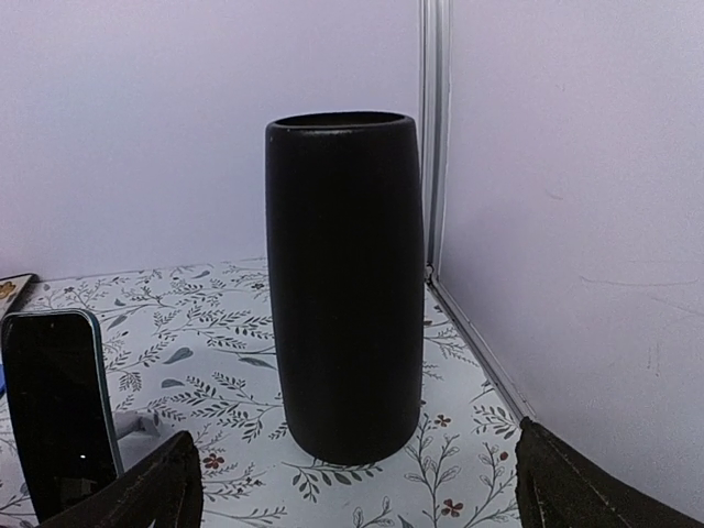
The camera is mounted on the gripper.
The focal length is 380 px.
<question>Give your best guess for how wide the black cylinder is. Write numbers in words.</question>
<answer>three inches</answer>
<question>What is the direct line distance between the black cylinder at pixel column 347, row 286 and the dark phone at pixel column 61, row 409? Write numbers in words.</question>
<answer>six inches</answer>
